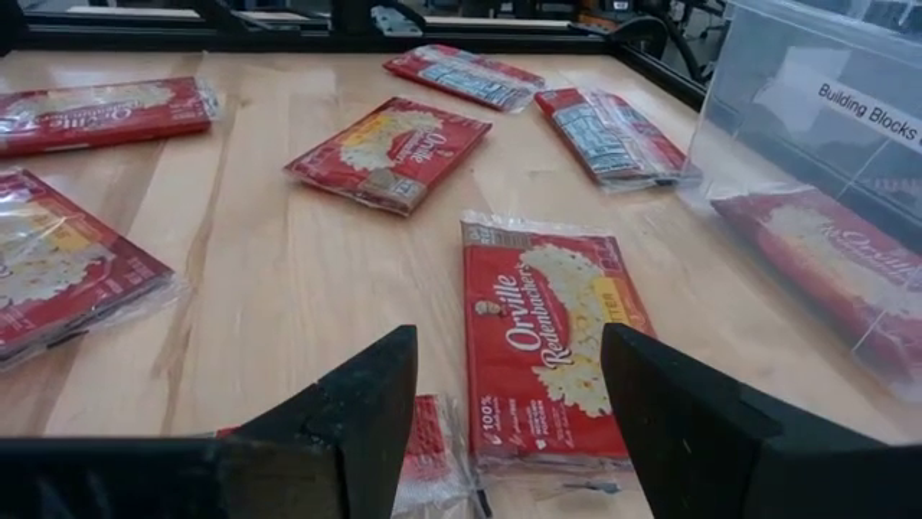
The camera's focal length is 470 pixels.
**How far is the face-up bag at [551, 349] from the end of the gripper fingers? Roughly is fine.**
Estimated at 5 inches.

